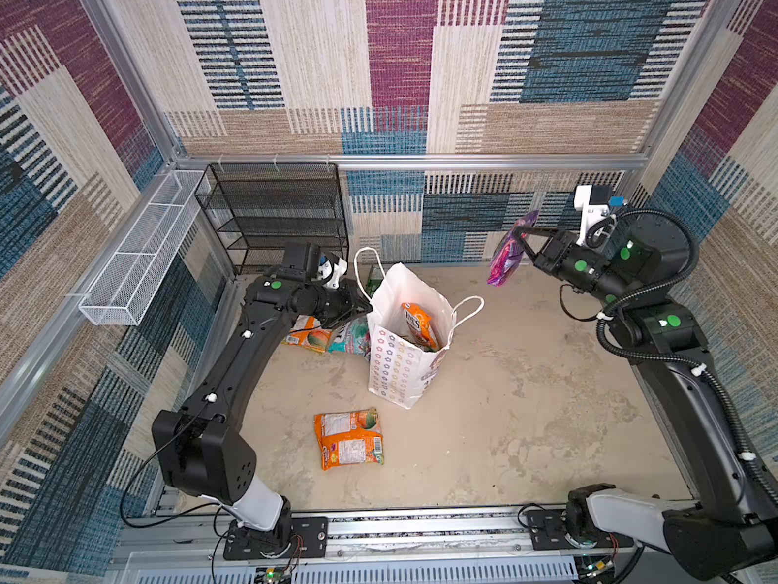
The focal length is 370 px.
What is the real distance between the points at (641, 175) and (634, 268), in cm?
71.3
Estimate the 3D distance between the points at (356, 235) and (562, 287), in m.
0.75
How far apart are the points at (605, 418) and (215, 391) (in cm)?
87.4
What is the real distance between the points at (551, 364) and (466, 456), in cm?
34.8
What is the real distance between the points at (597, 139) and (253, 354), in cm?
98.3
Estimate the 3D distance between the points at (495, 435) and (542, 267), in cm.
50.2
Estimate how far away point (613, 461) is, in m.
0.85
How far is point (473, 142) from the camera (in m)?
0.96
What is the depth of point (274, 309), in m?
0.54
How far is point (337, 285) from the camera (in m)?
0.72
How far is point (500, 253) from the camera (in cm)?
63.2
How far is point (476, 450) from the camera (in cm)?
86.0
